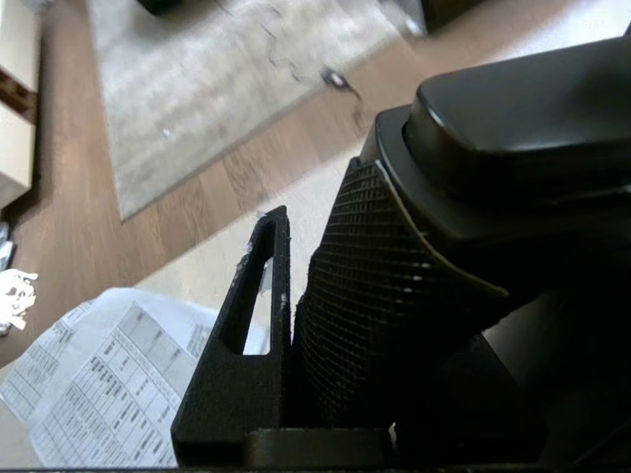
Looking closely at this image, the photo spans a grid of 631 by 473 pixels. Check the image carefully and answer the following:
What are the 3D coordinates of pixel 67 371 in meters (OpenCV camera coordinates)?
(-0.337, 0.183, 0.552)

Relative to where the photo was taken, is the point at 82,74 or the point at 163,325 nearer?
the point at 163,325

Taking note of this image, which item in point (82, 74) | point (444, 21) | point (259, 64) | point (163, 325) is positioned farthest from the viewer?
point (82, 74)

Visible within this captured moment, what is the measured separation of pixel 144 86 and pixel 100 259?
1.071 meters

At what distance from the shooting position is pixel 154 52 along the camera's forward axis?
2.468 meters

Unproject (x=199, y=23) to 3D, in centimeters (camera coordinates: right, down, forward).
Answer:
(-66.0, -121.0, 237.6)

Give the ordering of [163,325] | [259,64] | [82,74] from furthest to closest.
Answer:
[82,74] > [259,64] > [163,325]

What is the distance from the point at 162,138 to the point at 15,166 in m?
0.843

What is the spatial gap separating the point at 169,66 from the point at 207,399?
2.577 m

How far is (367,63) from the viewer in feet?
5.548

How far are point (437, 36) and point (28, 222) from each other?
223.2 cm

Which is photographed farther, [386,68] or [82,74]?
[82,74]

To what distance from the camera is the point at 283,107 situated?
1.787 metres

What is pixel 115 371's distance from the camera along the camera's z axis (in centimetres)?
52.1

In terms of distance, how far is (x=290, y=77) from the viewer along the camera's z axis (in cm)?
184.8

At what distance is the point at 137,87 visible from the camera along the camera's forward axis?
93.60 inches

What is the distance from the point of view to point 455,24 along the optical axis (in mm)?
1583

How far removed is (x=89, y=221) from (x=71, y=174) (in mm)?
453

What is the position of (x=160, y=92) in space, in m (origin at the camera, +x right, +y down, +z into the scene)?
(-0.843, -0.781, 2.254)

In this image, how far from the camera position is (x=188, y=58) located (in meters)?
2.274

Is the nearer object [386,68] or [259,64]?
[386,68]

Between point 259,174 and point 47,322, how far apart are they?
1.154 m

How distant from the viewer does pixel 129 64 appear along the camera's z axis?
254.5cm
